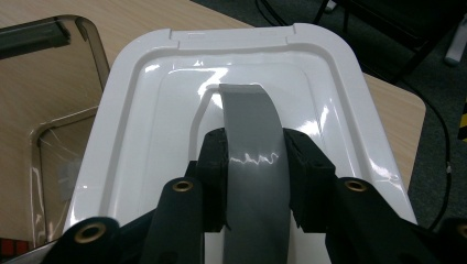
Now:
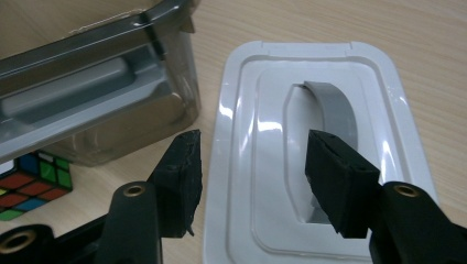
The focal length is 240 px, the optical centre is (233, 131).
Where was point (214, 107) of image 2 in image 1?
hidden
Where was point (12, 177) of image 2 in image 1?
out of view
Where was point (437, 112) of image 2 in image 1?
hidden
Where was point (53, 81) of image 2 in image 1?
out of view
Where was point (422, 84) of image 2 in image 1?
hidden
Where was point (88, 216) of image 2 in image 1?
out of view
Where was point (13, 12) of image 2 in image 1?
out of view
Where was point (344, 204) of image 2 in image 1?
on the gripper
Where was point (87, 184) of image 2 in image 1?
out of view
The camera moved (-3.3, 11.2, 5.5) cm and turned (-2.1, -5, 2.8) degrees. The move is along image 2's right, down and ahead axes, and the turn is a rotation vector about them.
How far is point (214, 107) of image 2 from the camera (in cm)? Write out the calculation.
Match in image 1: hidden, so can't triangulate
Depth by eye ≈ 23.6 cm
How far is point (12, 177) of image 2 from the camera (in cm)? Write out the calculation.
Match in image 1: out of view, so can't triangulate
Depth by eye ≈ 16.0 cm
